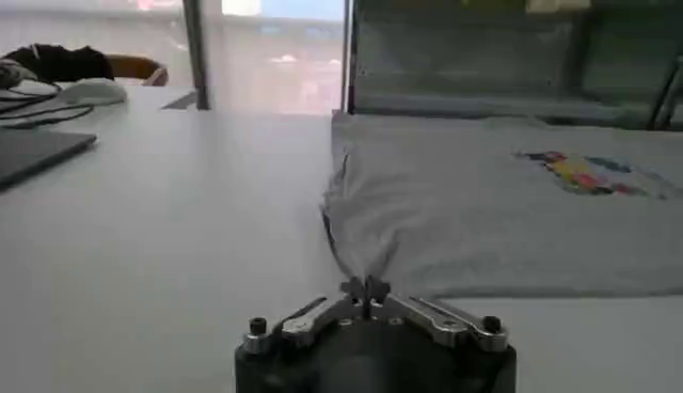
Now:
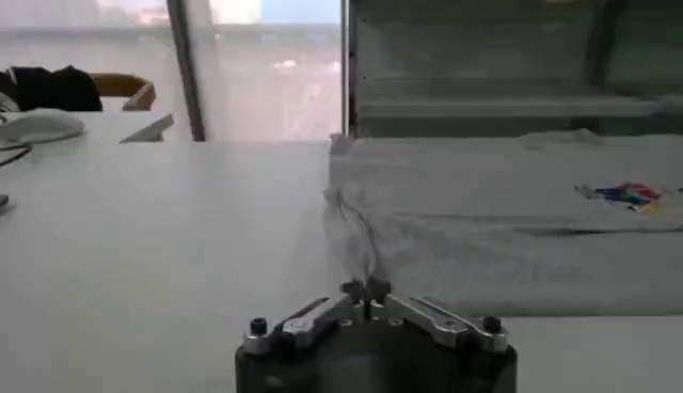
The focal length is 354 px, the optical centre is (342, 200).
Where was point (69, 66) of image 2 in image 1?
[87, 46]
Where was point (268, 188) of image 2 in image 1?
[287, 143]
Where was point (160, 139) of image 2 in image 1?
[187, 110]
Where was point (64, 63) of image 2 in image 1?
[79, 42]
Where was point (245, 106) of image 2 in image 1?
[250, 93]
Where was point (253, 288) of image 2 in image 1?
[284, 194]
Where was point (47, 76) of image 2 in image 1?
[66, 54]
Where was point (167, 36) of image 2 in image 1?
[179, 23]
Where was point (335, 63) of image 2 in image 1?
[336, 57]
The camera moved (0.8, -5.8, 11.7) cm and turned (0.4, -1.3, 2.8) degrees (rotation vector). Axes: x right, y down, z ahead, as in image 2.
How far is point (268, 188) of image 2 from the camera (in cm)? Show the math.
Same point in image 1: (287, 143)
Lens distortion: small
Corrected for the turn = (287, 143) rotated by (-0.4, 1.3, -2.8) degrees = (293, 148)
Disparity in y = 148 - 188 = -40 px
Pixels from centre = 148 - 200 = -52 px
Depth = (focal length · move down - pixels from centre · move ahead) / disparity = (354 · (-5.8) - (-52) · 11.7) / (-40) = (-2053.2 - (-608.4)) / (-40) = -1444.8 / (-40) = 36.1 cm
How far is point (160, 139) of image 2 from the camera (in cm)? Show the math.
Same point in image 1: (187, 110)
Lens distortion: small
Corrected for the turn = (187, 110) rotated by (-0.4, 1.3, -2.8) degrees = (193, 121)
Disparity in x = 193 - 160 = 33 px
Pixels from centre = 193 - 342 = -149 px
Depth = (focal length · move right - pixels from centre · move ahead) / disparity = (354 · 0.8 - (-149) · 11.7) / 33 = (283.2 - (-1743.3)) / 33 = 2026.5 / 33 = 61.4 cm
